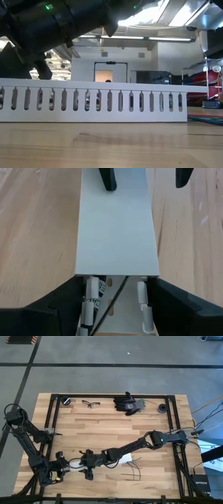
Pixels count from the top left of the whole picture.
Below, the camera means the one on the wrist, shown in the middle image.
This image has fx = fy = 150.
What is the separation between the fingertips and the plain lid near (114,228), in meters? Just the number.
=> 0.037
